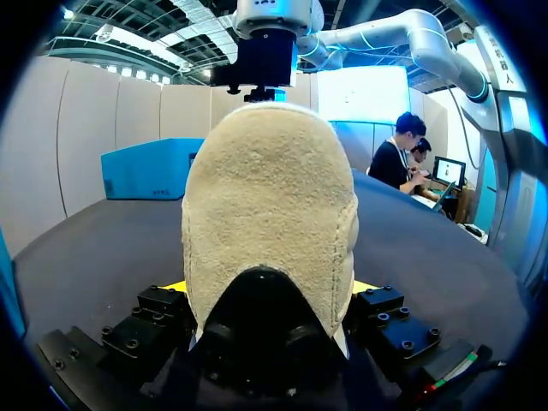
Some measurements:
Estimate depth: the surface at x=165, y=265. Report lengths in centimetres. The camera is 15.8 cm from the surface at x=165, y=265.
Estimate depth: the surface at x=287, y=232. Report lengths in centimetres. The camera is 6.4 cm from the surface at x=287, y=232.
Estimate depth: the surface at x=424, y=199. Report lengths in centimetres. The camera is 104.5 cm from the surface at x=424, y=199.
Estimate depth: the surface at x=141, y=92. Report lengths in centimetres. The camera is 142.1 cm from the surface at x=141, y=92.
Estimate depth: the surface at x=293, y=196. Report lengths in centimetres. The camera is 6.5 cm from the surface at x=293, y=196.
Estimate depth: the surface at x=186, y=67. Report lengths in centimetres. The camera is 335.3 cm from the surface at x=186, y=67.
